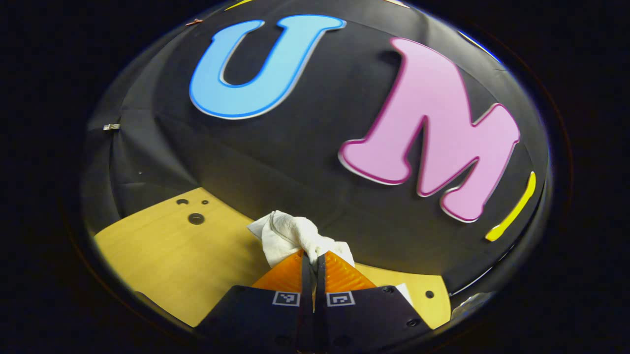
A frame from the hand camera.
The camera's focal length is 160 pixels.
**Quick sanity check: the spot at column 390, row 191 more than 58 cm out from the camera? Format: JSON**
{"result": false}

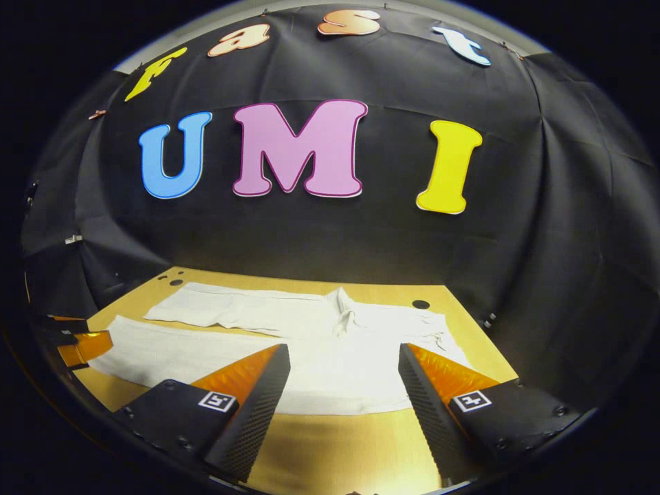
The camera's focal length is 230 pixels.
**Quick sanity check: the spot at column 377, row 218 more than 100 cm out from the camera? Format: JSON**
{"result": false}

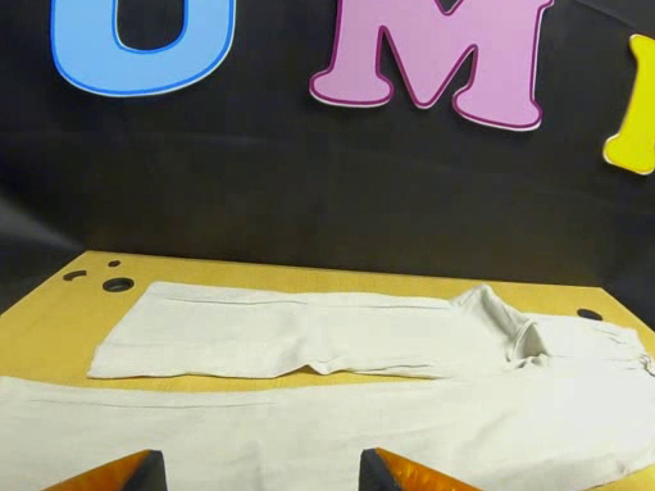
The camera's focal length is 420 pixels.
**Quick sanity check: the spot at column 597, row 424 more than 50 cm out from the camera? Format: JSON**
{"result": false}

